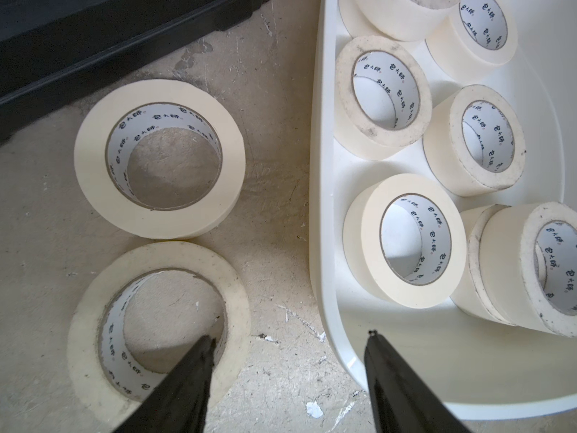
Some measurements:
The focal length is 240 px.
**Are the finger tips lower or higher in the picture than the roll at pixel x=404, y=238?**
Lower

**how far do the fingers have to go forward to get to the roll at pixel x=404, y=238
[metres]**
About 0.163 metres

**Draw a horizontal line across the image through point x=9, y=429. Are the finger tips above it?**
Yes

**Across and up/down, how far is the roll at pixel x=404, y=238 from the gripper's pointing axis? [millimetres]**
120 millimetres right, then 56 millimetres down

